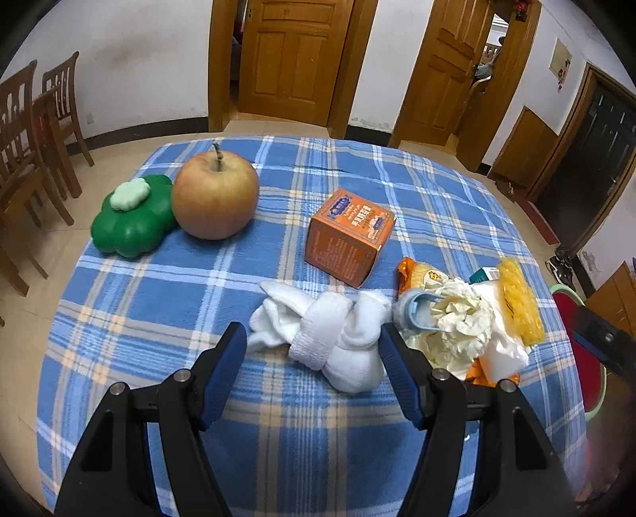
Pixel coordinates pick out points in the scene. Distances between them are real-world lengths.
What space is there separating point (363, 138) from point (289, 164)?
165.4 cm

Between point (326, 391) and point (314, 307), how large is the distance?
5.5 centimetres

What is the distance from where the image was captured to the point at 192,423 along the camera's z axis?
5.3 centimetres

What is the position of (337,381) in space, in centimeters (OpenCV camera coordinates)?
(1.2, 6.2, 11.8)

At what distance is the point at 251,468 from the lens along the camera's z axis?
0.303ft

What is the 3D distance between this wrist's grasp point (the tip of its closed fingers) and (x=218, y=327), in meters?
0.062

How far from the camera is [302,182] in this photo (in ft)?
0.807

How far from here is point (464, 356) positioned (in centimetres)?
10.2

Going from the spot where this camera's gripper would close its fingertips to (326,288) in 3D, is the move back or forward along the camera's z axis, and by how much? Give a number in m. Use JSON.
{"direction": "forward", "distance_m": 0.042}

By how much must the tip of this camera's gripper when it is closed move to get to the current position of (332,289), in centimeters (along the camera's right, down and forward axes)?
(1.3, -1.6, 4.3)

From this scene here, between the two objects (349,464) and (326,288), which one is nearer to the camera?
(349,464)

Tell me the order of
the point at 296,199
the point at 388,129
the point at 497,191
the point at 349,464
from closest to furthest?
the point at 349,464, the point at 296,199, the point at 388,129, the point at 497,191

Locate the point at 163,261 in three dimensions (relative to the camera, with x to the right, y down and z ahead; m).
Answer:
(-0.117, -0.001, 0.163)

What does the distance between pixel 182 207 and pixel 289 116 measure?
194.4 centimetres

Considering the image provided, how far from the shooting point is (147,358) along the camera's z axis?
11.7cm

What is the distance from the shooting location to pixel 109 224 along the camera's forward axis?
14.4cm

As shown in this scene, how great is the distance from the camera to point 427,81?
4.732 feet

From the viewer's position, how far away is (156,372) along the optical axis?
4.47 inches

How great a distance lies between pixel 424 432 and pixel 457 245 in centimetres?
18.9

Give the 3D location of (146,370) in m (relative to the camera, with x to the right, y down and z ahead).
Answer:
(-0.103, 0.066, 0.112)

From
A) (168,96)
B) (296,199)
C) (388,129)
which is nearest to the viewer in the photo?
(296,199)

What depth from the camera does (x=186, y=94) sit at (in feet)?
3.920

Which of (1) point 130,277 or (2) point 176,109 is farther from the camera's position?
(2) point 176,109

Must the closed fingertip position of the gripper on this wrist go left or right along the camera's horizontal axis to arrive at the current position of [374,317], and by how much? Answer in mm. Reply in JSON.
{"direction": "right", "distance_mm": 28}

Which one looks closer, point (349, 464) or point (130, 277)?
point (349, 464)

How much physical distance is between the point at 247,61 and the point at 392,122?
1.247m
